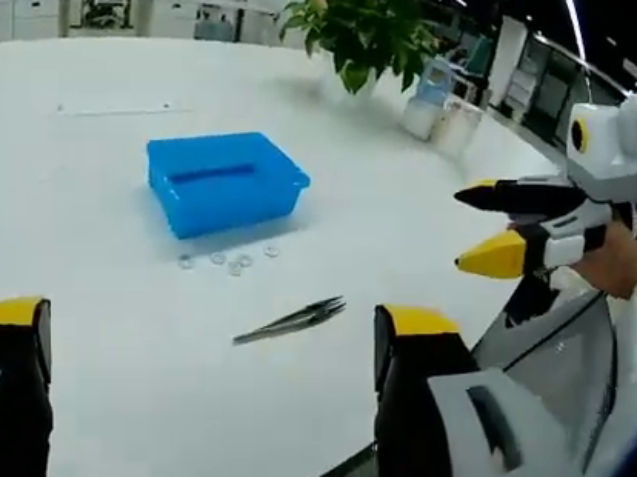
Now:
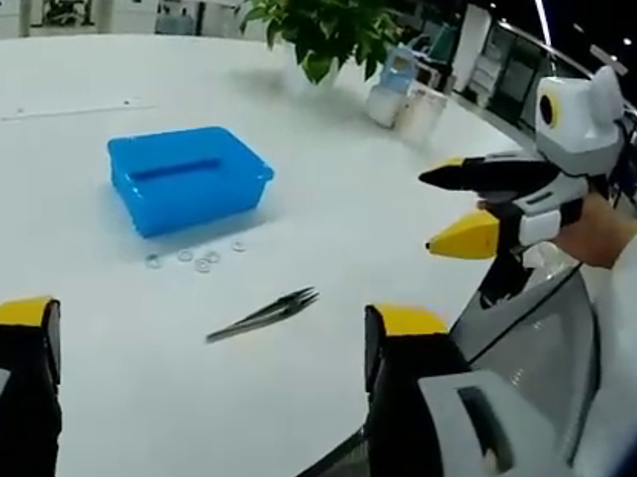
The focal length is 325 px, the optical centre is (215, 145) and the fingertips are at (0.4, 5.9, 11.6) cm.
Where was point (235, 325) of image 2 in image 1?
[262, 329]
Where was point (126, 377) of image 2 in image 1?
[151, 376]
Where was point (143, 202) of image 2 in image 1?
[180, 204]
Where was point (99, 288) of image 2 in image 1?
[130, 288]
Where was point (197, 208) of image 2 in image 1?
[232, 212]
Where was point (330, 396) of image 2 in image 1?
[350, 404]
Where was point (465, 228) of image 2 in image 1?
[493, 247]
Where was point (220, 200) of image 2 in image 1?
[255, 205]
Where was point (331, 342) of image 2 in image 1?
[354, 350]
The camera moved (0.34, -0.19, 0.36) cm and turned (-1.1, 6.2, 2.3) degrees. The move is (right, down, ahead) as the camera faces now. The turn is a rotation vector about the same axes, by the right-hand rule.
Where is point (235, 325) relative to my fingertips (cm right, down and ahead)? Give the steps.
Same point in image 1: (262, 329)
Lens distortion: too large to triangulate
Depth ≈ 25.9 cm
Right of the camera ≈ 1.9 cm
Down from the camera ≈ 16.1 cm
From the fingertips = (right, down, depth) - fingertips = (1.9, 16.1, 25.9) - (0.4, 5.9, 11.6) = (1.5, 10.2, 14.3) cm
If I closed now, would that point be between the fingertips? no
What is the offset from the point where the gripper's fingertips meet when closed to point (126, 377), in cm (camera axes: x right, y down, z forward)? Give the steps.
Same point in image 1: (151, 376)
Lens distortion: too large to triangulate
Depth ≈ 19.7 cm
Right of the camera ≈ -6.8 cm
Down from the camera ≈ 17.9 cm
From the fingertips = (right, down, depth) - fingertips = (-6.8, 17.9, 19.7) - (0.4, 5.9, 11.6) = (-7.2, 12.0, 8.1) cm
If I closed now, would that point be between the fingertips? no
